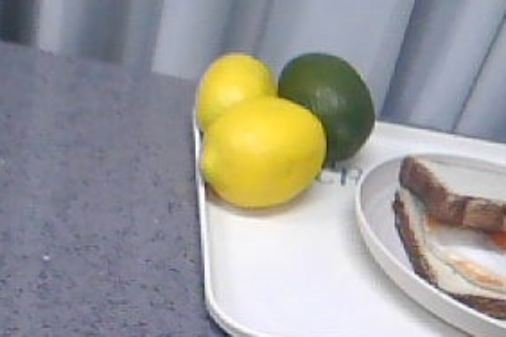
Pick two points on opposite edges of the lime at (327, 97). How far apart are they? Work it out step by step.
True span ≈ 7.4 cm
Endpoints: (299, 56), (361, 146)
Span in the image = √((361 − 299)² + (146 − 56)²) = 109 px
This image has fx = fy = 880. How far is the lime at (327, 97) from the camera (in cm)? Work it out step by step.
Distance = focal length × true span / span in the image = 880 × 7.4 / 109 = 59.7 cm
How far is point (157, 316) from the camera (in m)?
0.436
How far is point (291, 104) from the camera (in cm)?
53.5
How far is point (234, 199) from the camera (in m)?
0.522
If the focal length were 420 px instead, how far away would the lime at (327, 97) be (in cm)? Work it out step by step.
Distance = focal length × true span / span in the image = 420 × 7.4 / 109 = 28.5 cm
